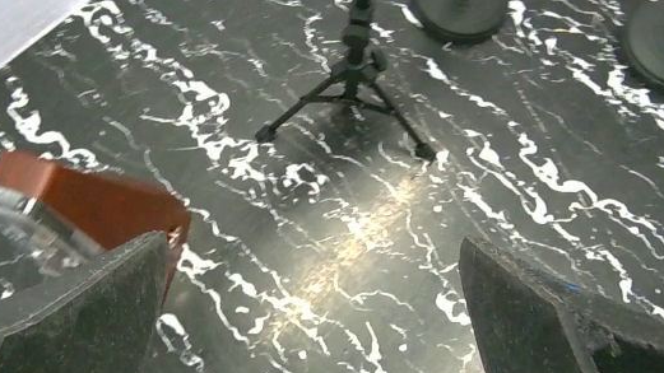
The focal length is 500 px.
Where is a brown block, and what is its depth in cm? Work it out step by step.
Location: (87, 208)
Edge pixels: (69, 254), (103, 172)
Span in the image = sqrt((103 - 69)**2 + (254 - 172)**2) = 89 px
Actual span ~ 5.9 cm
Depth = focal length * actual span / span in the image = 500 * 5.9 / 89 = 33.1 cm
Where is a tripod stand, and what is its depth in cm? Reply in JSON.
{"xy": [354, 79], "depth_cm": 46.1}
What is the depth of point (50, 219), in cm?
30.4
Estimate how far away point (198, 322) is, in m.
0.456
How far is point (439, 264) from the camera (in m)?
0.475
